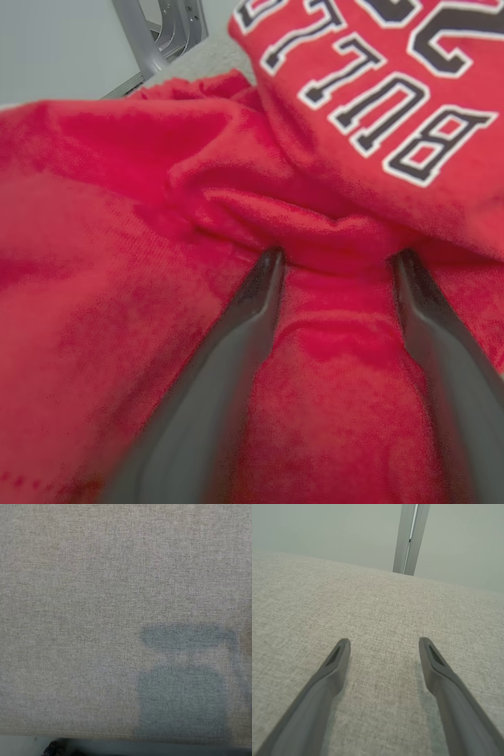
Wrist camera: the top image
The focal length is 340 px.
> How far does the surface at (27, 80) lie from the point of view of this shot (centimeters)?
45.0
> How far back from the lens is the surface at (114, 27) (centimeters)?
50.5
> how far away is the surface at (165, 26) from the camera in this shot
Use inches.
23.0
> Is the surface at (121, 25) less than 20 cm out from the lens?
no
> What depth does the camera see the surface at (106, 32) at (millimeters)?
499
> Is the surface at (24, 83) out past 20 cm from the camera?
yes
